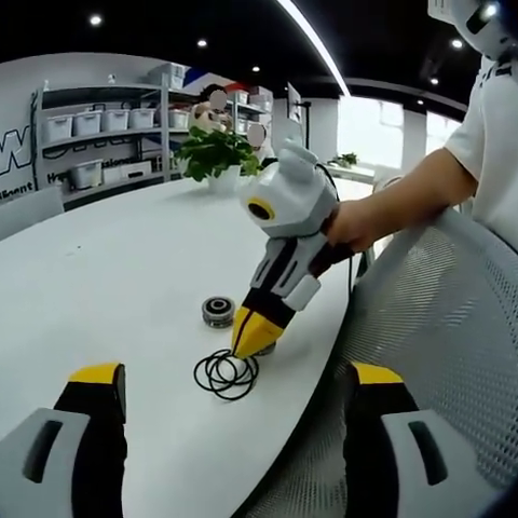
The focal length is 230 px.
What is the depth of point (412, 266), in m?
0.238
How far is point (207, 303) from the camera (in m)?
0.280
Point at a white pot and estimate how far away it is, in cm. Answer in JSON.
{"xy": [223, 186], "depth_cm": 92.2}
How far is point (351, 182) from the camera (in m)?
1.546
